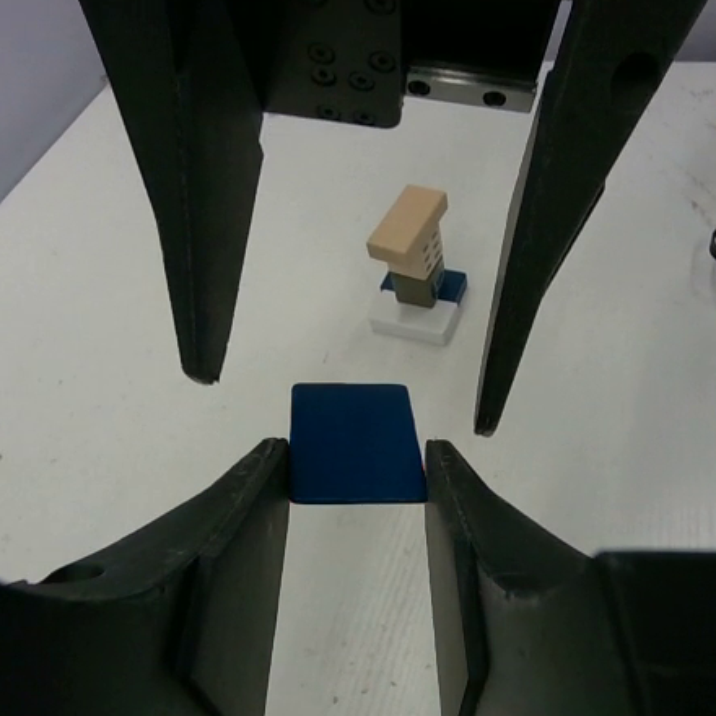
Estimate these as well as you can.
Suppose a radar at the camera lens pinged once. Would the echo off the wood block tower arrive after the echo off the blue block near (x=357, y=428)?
Yes

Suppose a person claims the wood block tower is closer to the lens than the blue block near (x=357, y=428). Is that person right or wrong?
Wrong

